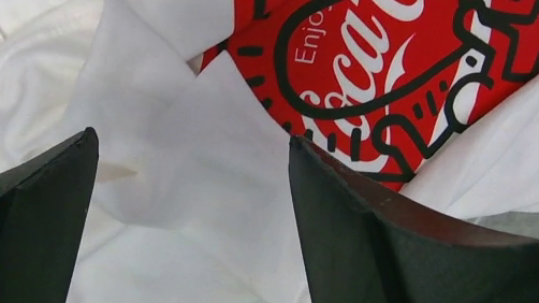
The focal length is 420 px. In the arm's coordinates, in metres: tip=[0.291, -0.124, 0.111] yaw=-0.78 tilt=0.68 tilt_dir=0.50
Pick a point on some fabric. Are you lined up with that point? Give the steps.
Fabric: at (151, 17)
Going straight down, the gripper lands at: (161, 82)
Gap right in the picture ≈ -0.005 m
Gap up in the picture ≈ 0.038 m
Picture right, in the arm's axes = (cos(yaw), sin(yaw)) = (cos(-0.78), sin(-0.78)) = (0.711, -0.703)
Picture up, in the arm's axes = (-sin(yaw), cos(yaw)) = (0.703, 0.711)
Move = gap right × picture right + gap up × picture up = -0.005 × (0.711, -0.703) + 0.038 × (0.703, 0.711) = (0.023, 0.031) m
Target = tip + move = (0.291, -0.124) + (0.023, 0.031) = (0.314, -0.093) m
Distance to move = √(0.023² + 0.031²) = 0.039 m
Lined up (within 0.02 m)? 0.039 ≥ 0.02, so no
